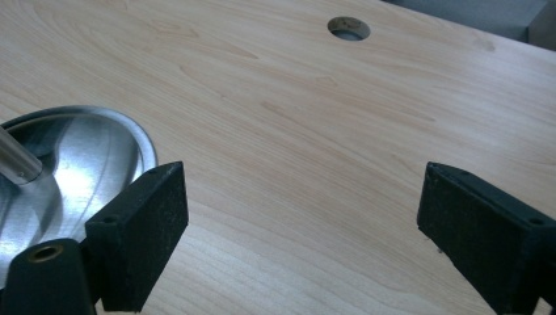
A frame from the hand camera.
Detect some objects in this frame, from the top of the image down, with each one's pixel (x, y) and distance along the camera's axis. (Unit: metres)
1. round metal bowl: [88, 155]; 0.204 m
2. metal cylindrical handle: [17, 164]; 0.164 m

